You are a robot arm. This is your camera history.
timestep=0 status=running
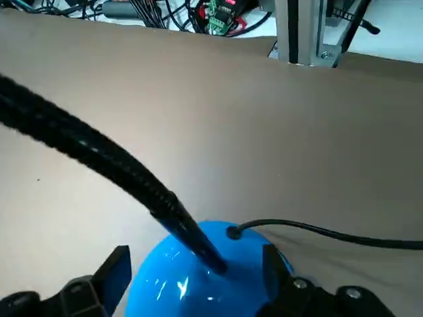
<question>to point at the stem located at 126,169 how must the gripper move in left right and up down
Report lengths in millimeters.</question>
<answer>Move 15 millimeters to the left and 61 millimeters up.</answer>
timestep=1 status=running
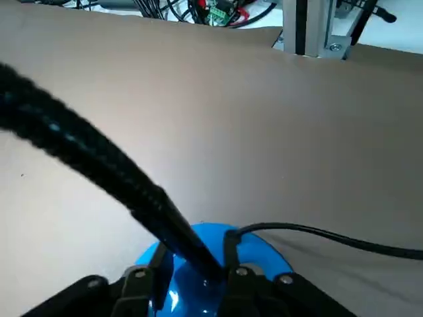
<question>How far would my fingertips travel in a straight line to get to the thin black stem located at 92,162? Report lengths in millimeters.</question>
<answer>116 millimeters.</answer>
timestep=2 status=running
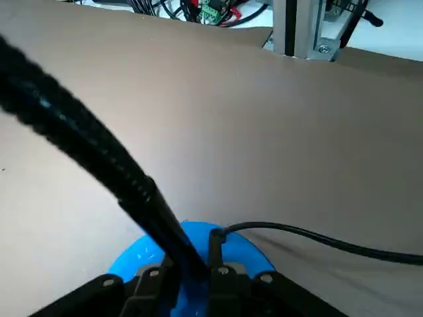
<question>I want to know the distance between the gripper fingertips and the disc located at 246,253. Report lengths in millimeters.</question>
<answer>The fingertips are 35 millimeters from the disc located at 246,253.</answer>
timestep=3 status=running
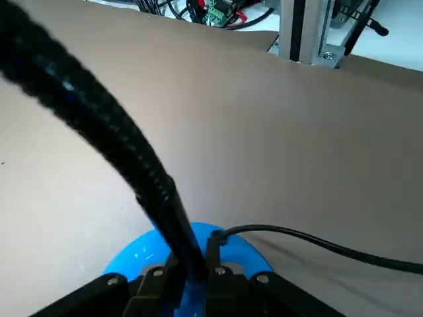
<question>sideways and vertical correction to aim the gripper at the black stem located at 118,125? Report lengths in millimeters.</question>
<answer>Translate 11 millimeters to the left and 73 millimeters up.</answer>
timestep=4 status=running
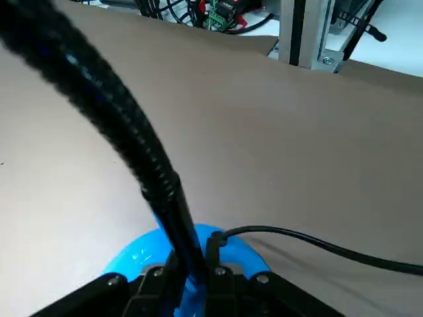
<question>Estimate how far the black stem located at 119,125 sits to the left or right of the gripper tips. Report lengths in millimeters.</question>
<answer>Something like 11 millimeters to the left.</answer>
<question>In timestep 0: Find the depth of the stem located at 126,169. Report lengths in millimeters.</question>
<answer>72 millimeters or so.</answer>
